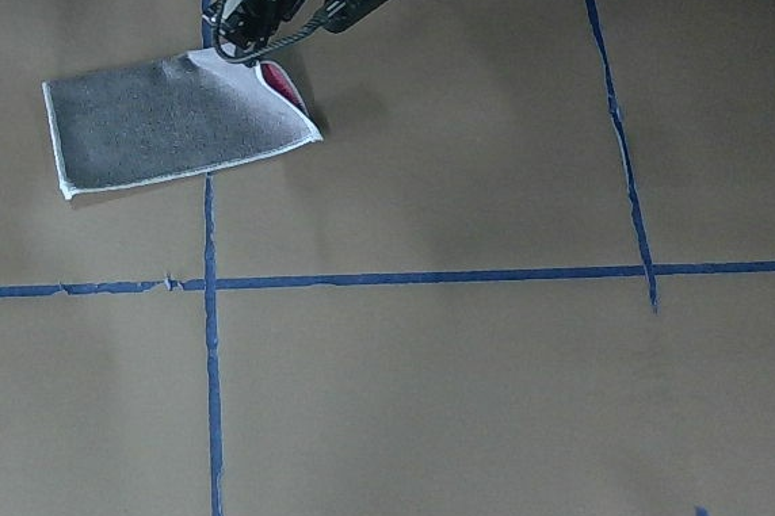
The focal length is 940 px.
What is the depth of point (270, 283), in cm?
83.8
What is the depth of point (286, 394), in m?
0.797
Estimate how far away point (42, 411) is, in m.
0.783
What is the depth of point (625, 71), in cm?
94.4
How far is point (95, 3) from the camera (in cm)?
94.9
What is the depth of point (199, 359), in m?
0.808
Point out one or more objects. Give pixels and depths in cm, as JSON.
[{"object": "pink towel", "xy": [193, 111], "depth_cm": 88.9}]
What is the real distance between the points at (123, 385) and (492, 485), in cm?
31.9
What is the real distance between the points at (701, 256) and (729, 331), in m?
0.071
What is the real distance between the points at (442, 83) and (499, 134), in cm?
7.6
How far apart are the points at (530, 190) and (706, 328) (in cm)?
19.6
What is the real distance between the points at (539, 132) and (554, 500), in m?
0.343
